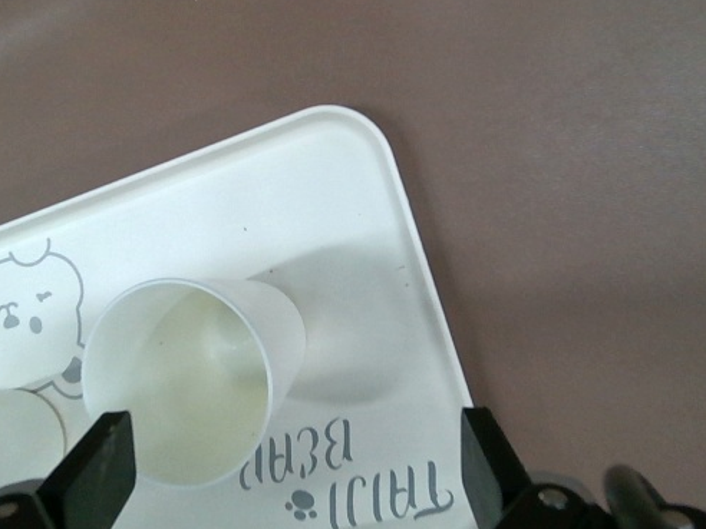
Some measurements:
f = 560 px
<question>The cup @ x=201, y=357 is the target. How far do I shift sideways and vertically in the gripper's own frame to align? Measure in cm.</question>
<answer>5.7 cm left, 2.9 cm down</answer>
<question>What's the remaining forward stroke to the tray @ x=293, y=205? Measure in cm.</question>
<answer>12.1 cm</answer>
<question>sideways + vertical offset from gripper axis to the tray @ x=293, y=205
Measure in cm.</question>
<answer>0.8 cm left, 5.1 cm up</answer>
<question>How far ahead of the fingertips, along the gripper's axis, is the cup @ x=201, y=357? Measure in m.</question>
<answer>0.123 m</answer>
